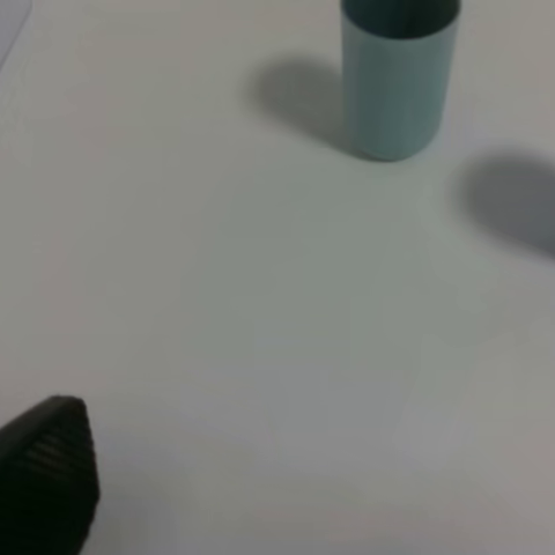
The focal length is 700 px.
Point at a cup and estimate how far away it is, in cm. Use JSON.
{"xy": [399, 41], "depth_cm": 35.7}
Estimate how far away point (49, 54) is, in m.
0.498
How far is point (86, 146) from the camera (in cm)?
45.2
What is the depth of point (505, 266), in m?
0.397
